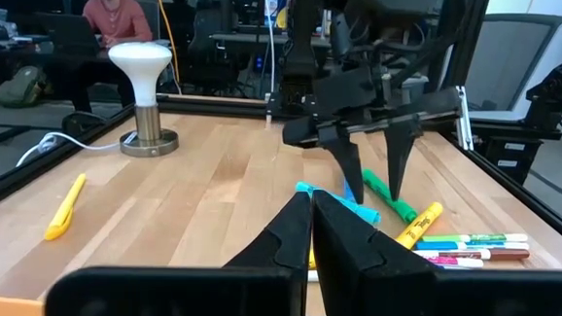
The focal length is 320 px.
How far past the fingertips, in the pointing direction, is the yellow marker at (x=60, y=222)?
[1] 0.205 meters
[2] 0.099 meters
1
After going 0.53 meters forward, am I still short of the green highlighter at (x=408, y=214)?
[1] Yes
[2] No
2
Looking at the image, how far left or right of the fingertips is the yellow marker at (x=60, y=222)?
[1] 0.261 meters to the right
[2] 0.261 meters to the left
2
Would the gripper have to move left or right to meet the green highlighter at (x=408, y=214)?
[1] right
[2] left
1
